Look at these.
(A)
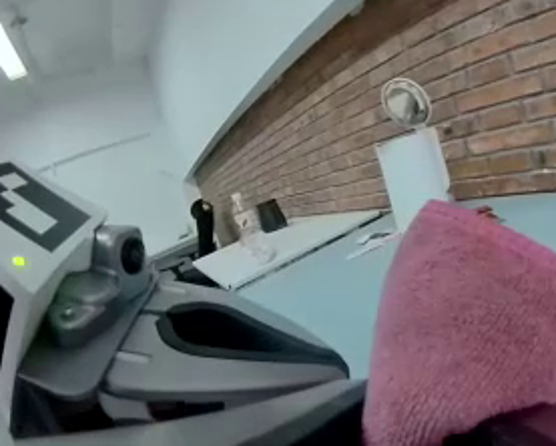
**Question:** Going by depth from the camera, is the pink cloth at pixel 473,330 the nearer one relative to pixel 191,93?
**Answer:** yes

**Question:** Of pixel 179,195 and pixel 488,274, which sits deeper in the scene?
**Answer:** pixel 179,195

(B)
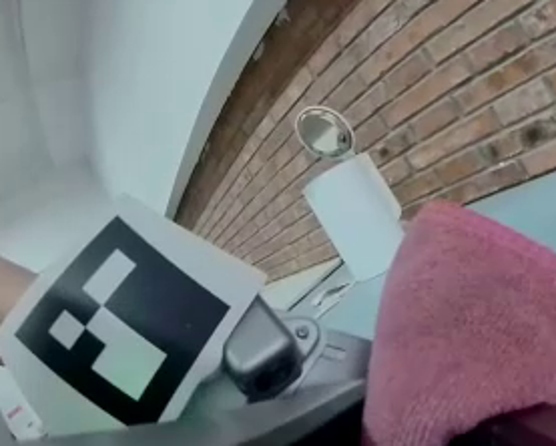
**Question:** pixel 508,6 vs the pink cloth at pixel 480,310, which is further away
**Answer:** pixel 508,6

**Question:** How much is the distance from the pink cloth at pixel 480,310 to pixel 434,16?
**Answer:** about 2.0 feet

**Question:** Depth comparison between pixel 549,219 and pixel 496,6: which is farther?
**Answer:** pixel 496,6

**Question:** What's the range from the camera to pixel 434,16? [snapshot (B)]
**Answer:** about 1.5 feet

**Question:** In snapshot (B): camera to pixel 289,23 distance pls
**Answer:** about 2.5 feet

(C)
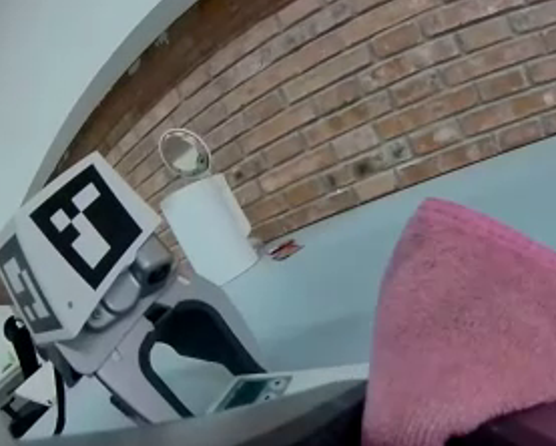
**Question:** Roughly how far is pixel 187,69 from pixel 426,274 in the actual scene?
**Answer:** about 3.1 feet

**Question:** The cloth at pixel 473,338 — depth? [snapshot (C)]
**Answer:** about 0.2 feet

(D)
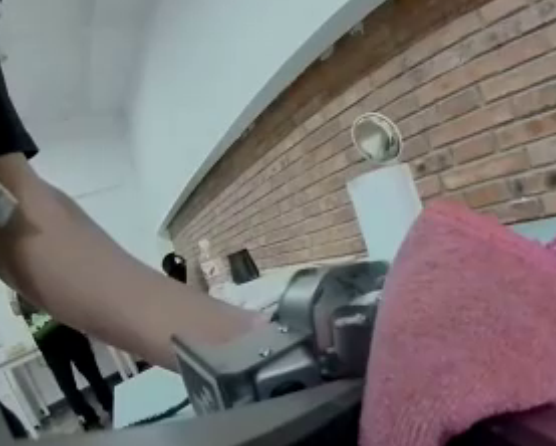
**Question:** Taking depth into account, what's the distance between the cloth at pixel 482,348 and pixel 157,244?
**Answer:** about 13.3 feet

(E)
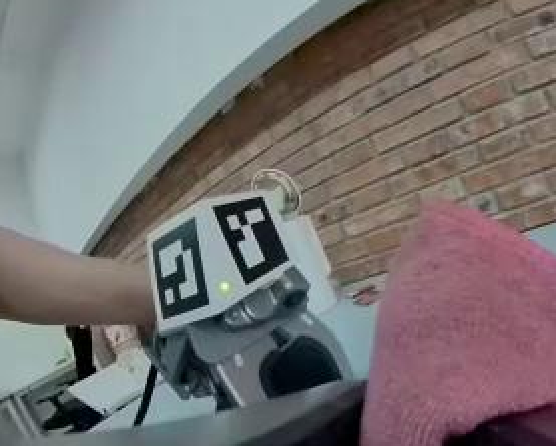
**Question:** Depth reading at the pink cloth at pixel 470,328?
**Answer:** about 0.2 feet

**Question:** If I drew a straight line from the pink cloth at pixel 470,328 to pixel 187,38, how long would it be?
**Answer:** about 3.8 feet

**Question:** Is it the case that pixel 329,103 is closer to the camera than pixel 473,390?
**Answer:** no

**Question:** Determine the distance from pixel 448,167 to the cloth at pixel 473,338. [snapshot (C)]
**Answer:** about 2.1 feet

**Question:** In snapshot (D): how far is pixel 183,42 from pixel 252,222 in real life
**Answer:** about 3.6 feet

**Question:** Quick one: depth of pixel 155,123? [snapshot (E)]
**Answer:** about 3.8 feet

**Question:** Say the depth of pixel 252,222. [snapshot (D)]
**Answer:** about 5.7 feet

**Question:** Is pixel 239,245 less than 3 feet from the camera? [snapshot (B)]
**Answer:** no

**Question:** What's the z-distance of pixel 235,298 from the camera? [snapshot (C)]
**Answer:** about 1.7 feet

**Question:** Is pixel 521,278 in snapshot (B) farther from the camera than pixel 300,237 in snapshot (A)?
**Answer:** no

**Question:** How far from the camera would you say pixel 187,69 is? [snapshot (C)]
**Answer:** about 2.8 feet

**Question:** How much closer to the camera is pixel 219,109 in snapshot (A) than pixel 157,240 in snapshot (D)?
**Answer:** 6.3 feet

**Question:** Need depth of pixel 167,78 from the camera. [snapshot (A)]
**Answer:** about 9.9 feet

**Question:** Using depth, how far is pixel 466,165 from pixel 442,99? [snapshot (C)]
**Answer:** about 0.5 feet

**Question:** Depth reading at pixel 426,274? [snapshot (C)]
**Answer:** about 0.3 feet

